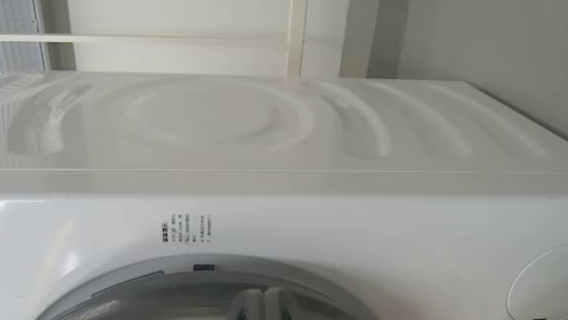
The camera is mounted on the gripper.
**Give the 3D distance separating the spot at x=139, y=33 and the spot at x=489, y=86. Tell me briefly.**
Between the spot at x=139, y=33 and the spot at x=489, y=86, the distance is 72.3 centimetres.

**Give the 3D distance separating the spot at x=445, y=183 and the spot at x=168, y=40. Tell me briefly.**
Between the spot at x=445, y=183 and the spot at x=168, y=40, the distance is 78.7 centimetres.

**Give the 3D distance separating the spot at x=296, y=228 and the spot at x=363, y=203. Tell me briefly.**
Between the spot at x=296, y=228 and the spot at x=363, y=203, the distance is 6.2 centimetres.

